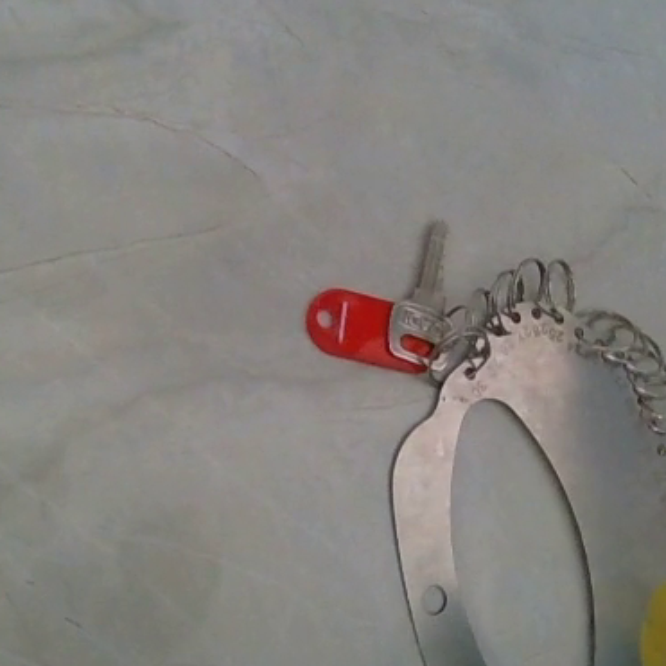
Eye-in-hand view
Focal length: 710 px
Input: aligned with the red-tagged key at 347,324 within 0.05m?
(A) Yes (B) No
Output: A
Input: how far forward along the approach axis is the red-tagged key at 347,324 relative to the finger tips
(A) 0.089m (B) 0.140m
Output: B
